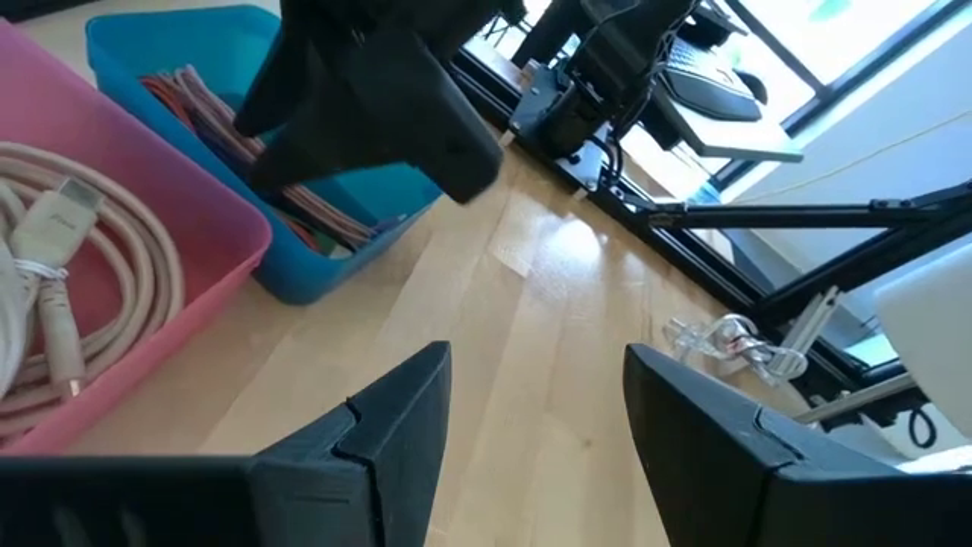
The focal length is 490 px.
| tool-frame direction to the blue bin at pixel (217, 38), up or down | up |
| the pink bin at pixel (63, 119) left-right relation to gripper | left |
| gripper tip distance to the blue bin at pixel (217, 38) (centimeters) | 37 |
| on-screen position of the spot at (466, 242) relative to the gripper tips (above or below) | above |
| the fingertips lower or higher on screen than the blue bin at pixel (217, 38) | lower |
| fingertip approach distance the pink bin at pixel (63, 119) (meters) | 0.17 |
